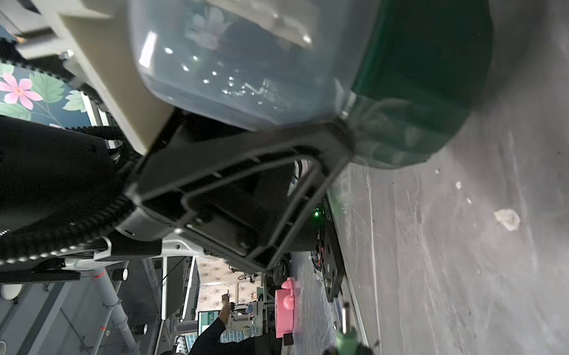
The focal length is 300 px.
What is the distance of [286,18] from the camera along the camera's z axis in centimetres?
8.5

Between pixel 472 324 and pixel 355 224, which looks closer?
pixel 472 324

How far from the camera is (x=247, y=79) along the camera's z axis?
0.093 metres

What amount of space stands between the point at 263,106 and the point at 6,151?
0.439 ft

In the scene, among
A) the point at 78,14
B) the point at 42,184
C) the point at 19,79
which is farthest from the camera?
the point at 19,79

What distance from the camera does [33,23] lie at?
4.86 inches

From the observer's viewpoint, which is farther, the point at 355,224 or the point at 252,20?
the point at 355,224

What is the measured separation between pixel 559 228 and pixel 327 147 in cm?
8.9

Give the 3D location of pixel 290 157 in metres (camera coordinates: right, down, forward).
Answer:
(0.003, -0.006, 0.108)

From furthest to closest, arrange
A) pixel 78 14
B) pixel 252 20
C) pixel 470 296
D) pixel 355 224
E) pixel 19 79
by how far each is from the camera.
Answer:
1. pixel 19 79
2. pixel 355 224
3. pixel 470 296
4. pixel 78 14
5. pixel 252 20

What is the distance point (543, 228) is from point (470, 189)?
0.043 m

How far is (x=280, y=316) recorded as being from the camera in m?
0.817

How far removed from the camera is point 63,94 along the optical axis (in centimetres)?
66.1

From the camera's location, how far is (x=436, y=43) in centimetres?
9.2

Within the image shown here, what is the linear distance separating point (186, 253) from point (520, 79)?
6.40 inches

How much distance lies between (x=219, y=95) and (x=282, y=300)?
2.594 feet

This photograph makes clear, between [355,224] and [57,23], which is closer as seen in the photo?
[57,23]

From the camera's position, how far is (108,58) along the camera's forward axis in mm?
127

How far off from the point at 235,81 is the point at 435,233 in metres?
0.144

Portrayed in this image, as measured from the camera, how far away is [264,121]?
0.104 meters

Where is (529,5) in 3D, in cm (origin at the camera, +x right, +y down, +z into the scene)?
(9.9, -6.5, 11.0)

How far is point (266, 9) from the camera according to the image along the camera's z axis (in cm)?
8.5

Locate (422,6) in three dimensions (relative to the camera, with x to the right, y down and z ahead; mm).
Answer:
(42, -49, 89)
